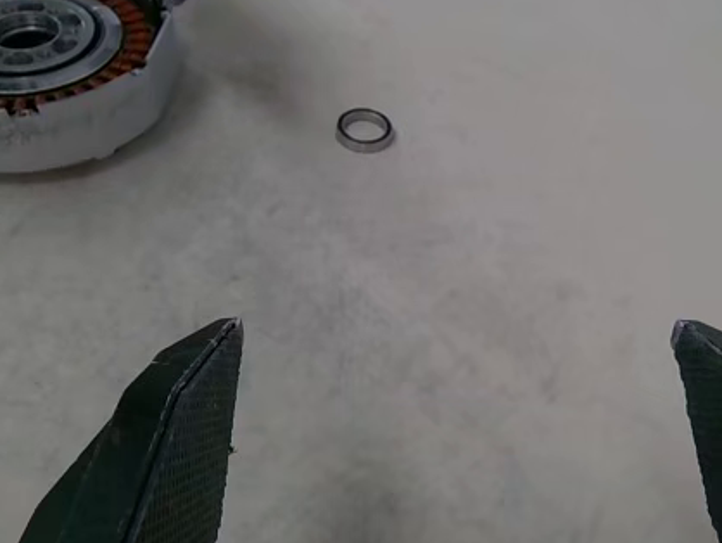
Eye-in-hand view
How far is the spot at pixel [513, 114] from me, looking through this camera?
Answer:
~24.4 centimeters
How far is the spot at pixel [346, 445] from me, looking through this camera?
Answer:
~15.8 centimeters
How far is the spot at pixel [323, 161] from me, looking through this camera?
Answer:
~22.1 centimeters
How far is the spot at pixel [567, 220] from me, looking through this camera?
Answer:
~21.0 centimeters
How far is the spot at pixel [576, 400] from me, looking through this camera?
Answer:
~16.8 centimeters
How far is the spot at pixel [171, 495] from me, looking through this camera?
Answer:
~7.5 centimeters
